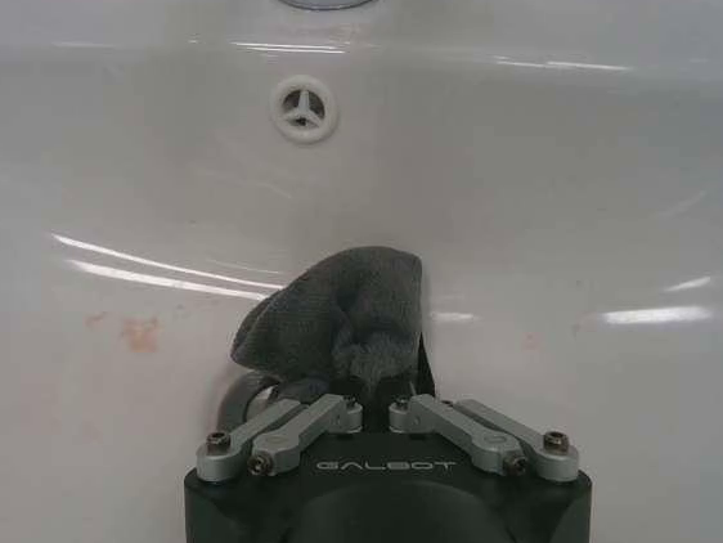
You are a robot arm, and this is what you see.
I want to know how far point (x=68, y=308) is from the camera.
~246mm
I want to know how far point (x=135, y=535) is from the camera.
~194mm
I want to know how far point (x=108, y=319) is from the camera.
~246mm
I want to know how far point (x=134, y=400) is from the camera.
~227mm
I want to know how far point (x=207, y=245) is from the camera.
~250mm
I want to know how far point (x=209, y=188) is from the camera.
~235mm
